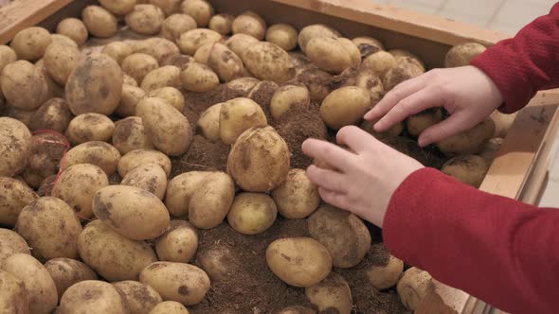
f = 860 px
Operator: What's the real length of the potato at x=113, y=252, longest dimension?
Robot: That's around 85 mm.
